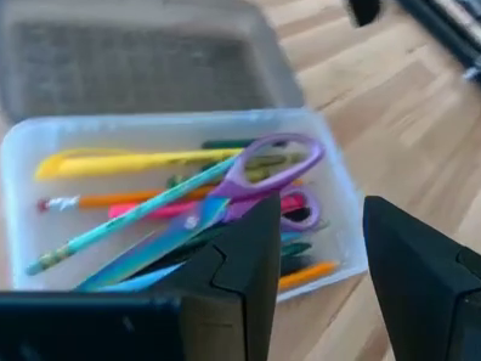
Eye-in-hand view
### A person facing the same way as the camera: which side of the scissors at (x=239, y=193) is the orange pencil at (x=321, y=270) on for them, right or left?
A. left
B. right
B

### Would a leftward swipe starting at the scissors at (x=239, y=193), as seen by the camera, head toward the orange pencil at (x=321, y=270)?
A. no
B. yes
A

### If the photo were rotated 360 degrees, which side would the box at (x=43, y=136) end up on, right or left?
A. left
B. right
A

